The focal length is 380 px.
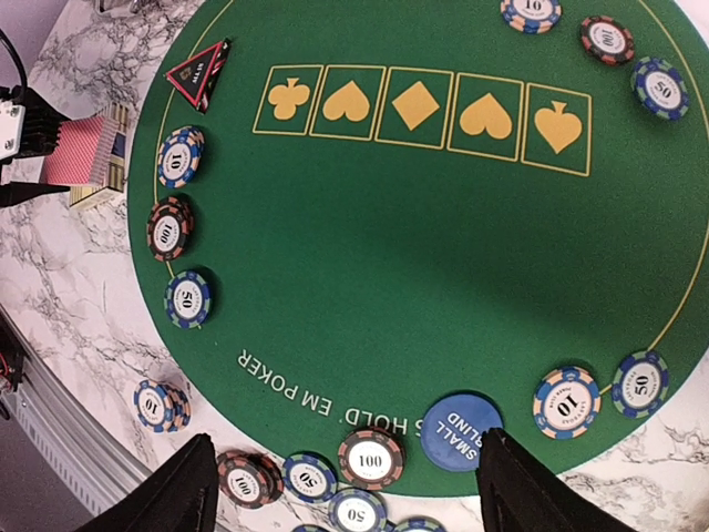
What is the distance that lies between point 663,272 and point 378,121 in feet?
0.66

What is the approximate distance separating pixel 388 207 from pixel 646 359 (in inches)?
7.14

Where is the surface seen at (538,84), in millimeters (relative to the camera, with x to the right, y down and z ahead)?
(121, -112, 201)

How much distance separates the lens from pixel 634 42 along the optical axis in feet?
0.59

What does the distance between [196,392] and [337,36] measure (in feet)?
0.92

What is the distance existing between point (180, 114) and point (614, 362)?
359mm

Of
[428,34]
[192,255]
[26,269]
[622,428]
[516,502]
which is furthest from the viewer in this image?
[26,269]

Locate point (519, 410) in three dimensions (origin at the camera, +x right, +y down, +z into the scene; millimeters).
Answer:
(99, 84, 192)

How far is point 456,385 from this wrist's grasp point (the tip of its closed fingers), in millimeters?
128

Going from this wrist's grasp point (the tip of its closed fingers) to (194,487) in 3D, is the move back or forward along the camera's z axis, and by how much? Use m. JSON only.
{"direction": "back", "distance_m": 0.017}

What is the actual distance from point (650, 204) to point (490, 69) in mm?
131

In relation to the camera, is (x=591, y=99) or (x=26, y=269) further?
(x=26, y=269)

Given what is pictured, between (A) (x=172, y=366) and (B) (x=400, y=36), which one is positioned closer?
(B) (x=400, y=36)

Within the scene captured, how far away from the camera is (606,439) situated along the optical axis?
0.17 m

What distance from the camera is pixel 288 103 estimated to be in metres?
0.25

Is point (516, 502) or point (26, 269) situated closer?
point (516, 502)

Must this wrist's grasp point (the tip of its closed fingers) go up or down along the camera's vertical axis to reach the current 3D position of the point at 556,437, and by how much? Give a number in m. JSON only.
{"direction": "down", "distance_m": 0.045}

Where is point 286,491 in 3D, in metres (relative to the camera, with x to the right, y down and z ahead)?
(-0.041, 0.159, 0.232)

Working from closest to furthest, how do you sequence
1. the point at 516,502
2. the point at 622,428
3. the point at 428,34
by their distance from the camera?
1. the point at 516,502
2. the point at 622,428
3. the point at 428,34

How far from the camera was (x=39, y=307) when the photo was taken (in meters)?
0.34

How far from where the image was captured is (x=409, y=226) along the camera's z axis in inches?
8.64

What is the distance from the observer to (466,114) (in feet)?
0.70

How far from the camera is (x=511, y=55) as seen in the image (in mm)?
207

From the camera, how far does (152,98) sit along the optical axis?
0.971ft

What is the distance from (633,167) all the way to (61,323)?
503mm

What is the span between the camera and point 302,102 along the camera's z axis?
247mm

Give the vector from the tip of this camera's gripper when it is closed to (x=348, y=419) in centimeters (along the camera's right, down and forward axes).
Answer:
(0.0, 4.4, 12.7)
